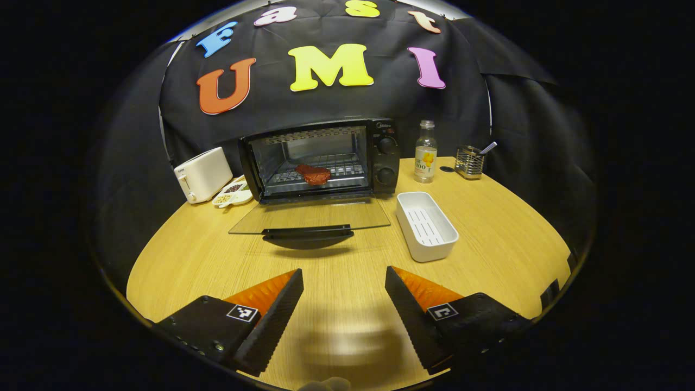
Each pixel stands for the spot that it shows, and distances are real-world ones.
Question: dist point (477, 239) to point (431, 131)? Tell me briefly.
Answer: Looks like 31 centimeters.

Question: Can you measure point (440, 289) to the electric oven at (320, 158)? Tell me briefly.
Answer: The distance is about 53 centimeters.

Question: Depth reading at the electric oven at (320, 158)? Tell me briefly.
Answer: The depth is 55 centimeters.

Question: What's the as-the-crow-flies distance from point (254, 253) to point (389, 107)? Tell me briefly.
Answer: The distance is about 72 centimeters.

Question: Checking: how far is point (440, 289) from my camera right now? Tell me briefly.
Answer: That's 9 centimeters.

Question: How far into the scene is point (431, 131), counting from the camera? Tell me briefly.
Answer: Point (431, 131) sits about 37 centimeters away.

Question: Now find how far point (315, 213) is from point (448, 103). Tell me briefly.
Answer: 80 centimeters or so.

